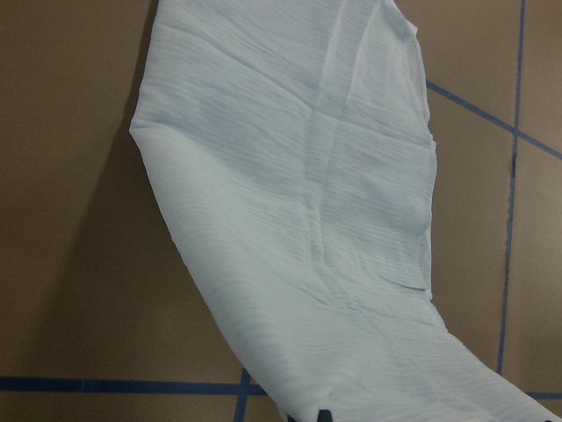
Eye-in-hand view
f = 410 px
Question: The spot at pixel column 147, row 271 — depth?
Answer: 34.8 cm.

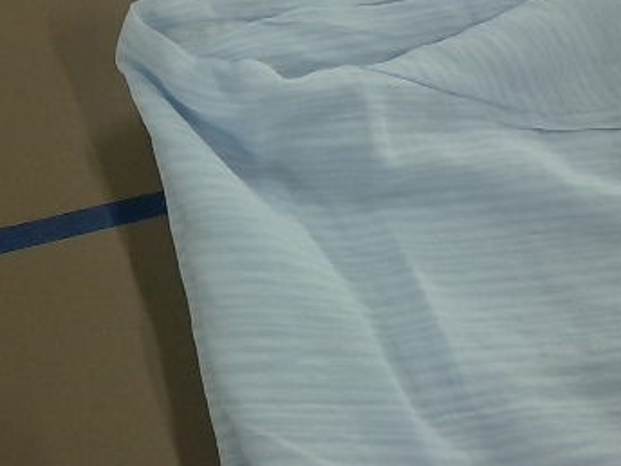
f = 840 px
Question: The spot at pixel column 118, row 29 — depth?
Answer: 34.9 cm.

